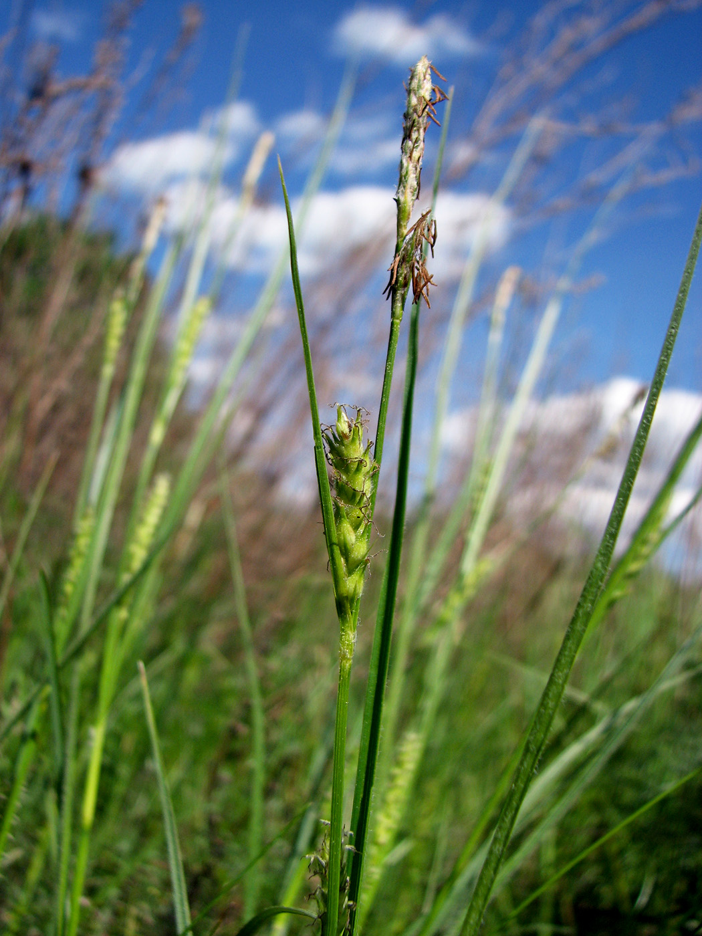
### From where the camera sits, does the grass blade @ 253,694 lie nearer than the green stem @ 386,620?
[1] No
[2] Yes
1

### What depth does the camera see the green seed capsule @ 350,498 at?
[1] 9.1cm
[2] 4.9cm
1

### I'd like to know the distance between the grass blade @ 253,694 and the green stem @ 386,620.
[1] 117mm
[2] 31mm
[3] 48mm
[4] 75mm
4

